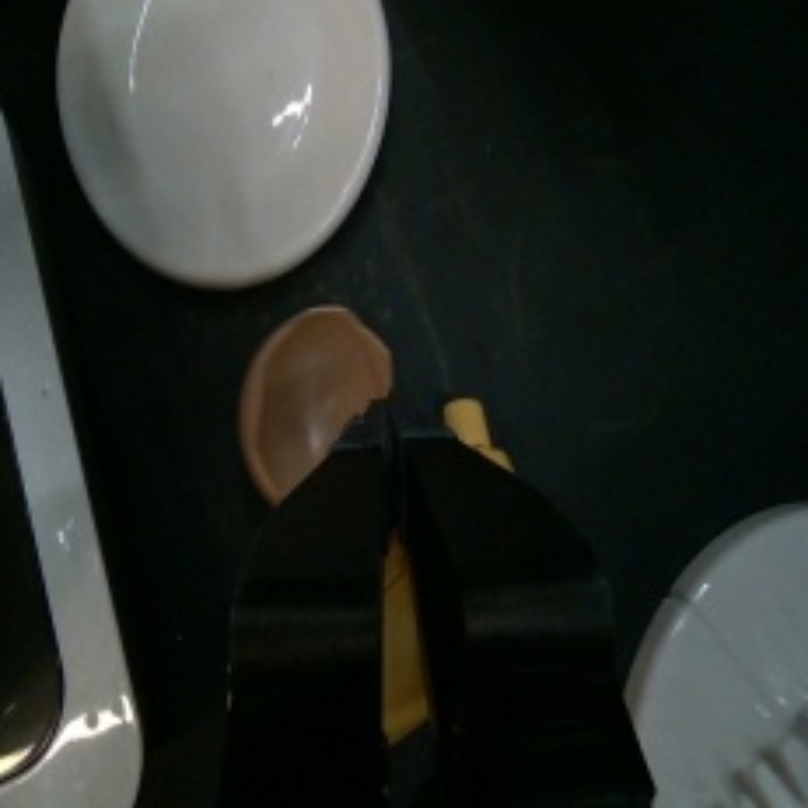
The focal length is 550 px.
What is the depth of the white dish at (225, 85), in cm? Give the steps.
True size ~ 9.7 cm
Opposite edges: (57, 99), (386, 99)
Size in the image = 386 - 57 = 329 px
Depth = focal length * true size / size in the image = 550 * 9.7 / 329 = 16.2 cm
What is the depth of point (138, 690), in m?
0.131
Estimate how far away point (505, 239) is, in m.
0.174
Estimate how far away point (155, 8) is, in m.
0.166
